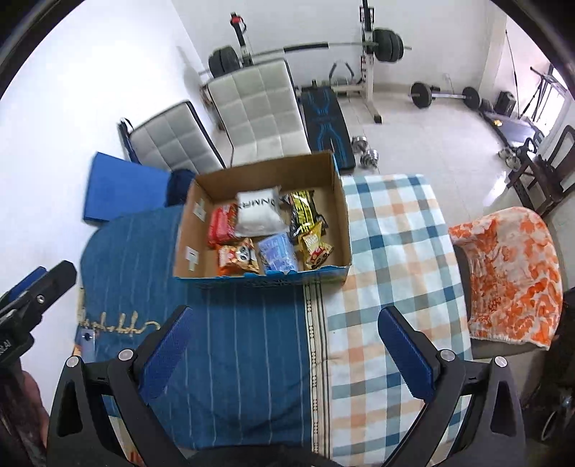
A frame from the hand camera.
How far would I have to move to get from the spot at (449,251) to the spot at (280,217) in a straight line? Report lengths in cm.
46.3 cm
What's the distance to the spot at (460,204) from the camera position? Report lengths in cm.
123.5 cm
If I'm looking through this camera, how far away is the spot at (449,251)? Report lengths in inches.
18.3 in
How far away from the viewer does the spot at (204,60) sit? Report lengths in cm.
148.1 cm
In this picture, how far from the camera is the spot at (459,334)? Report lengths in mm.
373 mm
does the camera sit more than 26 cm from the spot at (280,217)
Yes
